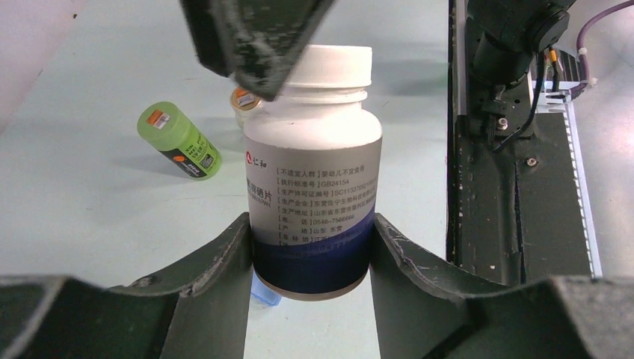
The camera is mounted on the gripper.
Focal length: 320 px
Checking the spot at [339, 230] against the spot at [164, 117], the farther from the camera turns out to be the spot at [164, 117].
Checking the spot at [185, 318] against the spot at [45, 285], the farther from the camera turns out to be the spot at [185, 318].
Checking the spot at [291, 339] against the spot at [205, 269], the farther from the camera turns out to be the spot at [291, 339].
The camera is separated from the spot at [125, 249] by 40.5 cm.
